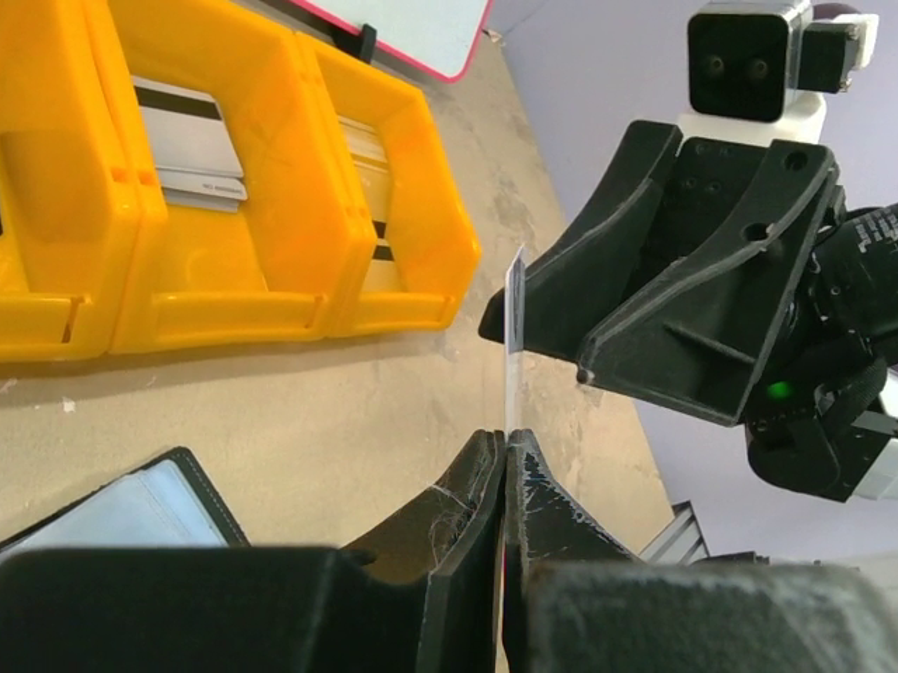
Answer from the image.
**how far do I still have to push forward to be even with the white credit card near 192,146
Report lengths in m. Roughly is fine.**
0.23 m.

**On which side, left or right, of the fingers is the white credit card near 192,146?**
Left.

